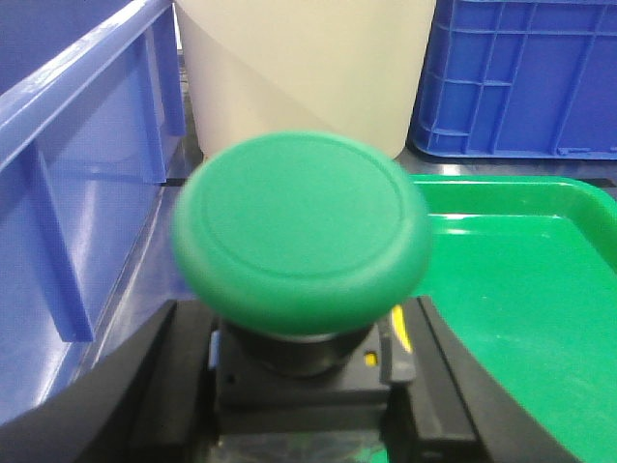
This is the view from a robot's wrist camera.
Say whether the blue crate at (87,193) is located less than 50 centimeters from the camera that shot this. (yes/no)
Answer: Yes
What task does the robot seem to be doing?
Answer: Picking up or sorting push buttons
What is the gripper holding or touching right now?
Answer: A green-capped push button
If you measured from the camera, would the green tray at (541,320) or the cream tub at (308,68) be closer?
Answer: Comparing how far the green tray at (541,320) and the cream tub at (308,68) are from the camera, the nearer is the green tray.
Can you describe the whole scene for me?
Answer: A round green cap on a dark base sits close to the camera, between the dark gripper fingers. Behind it are a green tray on the right, a cream container at the back, and blue plastic containers on the left and at the back right. They all rest on a grey surface.
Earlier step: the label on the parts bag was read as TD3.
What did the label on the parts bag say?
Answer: The label on the parts bag said TD3.
